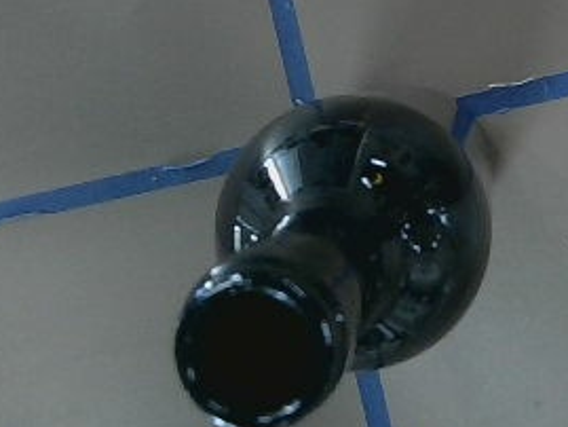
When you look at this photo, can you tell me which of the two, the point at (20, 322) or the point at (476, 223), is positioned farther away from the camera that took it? the point at (20, 322)
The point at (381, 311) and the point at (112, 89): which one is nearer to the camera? the point at (381, 311)
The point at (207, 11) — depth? ~412 millimetres
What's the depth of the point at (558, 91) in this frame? ~381 millimetres
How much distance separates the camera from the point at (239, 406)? ~167 millimetres
